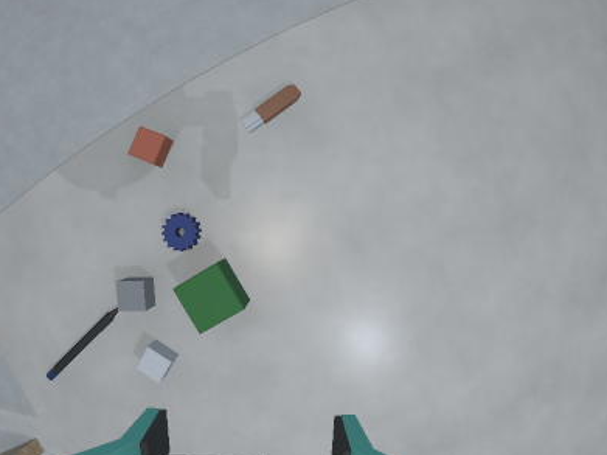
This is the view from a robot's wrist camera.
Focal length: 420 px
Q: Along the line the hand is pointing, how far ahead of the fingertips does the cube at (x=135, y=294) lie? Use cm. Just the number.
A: 19.8
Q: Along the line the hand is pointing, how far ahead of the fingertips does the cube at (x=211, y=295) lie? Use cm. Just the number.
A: 18.0
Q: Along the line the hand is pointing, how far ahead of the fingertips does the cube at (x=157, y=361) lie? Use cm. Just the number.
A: 19.7
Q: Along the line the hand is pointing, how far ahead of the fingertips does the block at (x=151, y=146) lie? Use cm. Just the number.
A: 19.9
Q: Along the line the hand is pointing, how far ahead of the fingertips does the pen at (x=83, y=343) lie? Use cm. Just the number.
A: 21.6
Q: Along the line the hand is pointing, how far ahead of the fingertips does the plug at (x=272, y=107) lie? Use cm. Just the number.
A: 20.9
